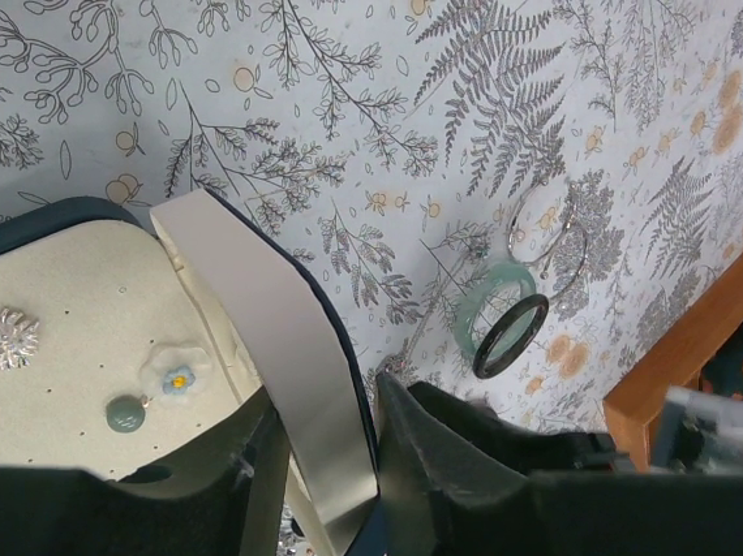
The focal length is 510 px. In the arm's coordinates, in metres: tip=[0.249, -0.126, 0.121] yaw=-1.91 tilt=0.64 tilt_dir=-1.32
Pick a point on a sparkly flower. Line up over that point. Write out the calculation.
Sparkly flower: pixel (8, 341)
Going straight down, the gripper lands at: (328, 382)
Offset right in the picture ≈ -0.080 m
Offset up in the picture ≈ -0.004 m
Picture right, in the arm's axes = (cos(yaw), sin(yaw)) = (cos(-1.91), sin(-1.91)) = (-0.333, -0.943)
Picture up, in the arm's axes = (-sin(yaw), cos(yaw)) = (0.943, -0.333)
Move = offset right · picture right + offset up · picture up = -0.080 · (-0.333, -0.943) + (-0.004) · (0.943, -0.333) = (0.023, 0.077) m
New position = tip + move = (0.249, -0.126) + (0.023, 0.077) = (0.272, -0.049) m
Length of the move = √(0.023² + 0.077²) = 0.080 m
Lined up to begin with (within 0.02 m)? 0.080 ≥ 0.02, so no
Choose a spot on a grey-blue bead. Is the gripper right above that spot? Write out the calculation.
Grey-blue bead: pixel (124, 410)
Going straight down, the gripper lands at: (328, 382)
Offset right in the picture ≈ -0.051 m
Offset up in the picture ≈ -0.045 m
Picture right, in the arm's axes = (cos(yaw), sin(yaw)) = (cos(-1.91), sin(-1.91)) = (-0.333, -0.943)
Picture up, in the arm's axes = (-sin(yaw), cos(yaw)) = (0.943, -0.333)
Move = offset right · picture right + offset up · picture up = -0.051 · (-0.333, -0.943) + (-0.045) · (0.943, -0.333) = (-0.025, 0.063) m
New position = tip + move = (0.249, -0.126) + (-0.025, 0.063) = (0.224, -0.063) m
Length of the move = √((-0.025)² + 0.063²) = 0.068 m
Lined up (within 0.02 m)? 0.068 ≥ 0.02, so no
